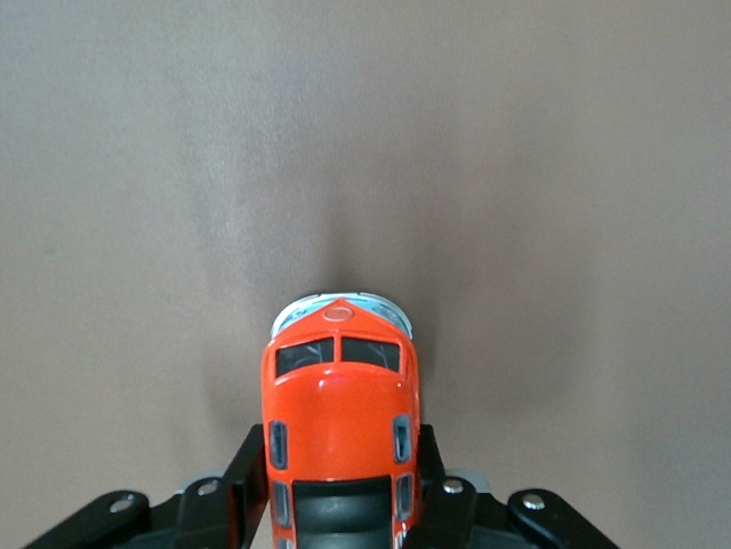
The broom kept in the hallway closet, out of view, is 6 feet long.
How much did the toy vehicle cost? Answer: I can't tell from the photo.
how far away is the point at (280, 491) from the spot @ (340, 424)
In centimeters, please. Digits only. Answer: 2.6
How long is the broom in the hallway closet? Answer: 6 feet.
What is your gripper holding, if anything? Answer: An orange toy vehicle.
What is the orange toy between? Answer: The two black gripper fingers.
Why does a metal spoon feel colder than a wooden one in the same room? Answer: Metal conducts heat away from your hand faster than wood does.
